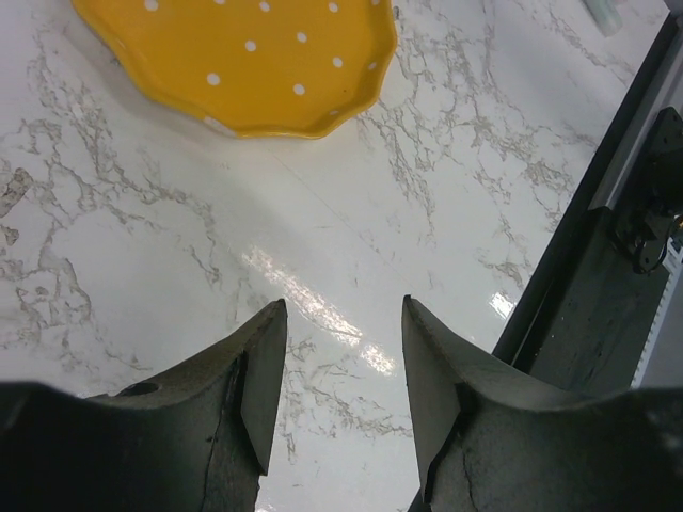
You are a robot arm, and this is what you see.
closer: the point at (192,152) or the black base rail seen at (608,268) - The point at (192,152).
less depth (the point at (567,127) vs the point at (218,488)) - The point at (218,488).
shallower of the point at (367,457) and the point at (65,47) - The point at (65,47).
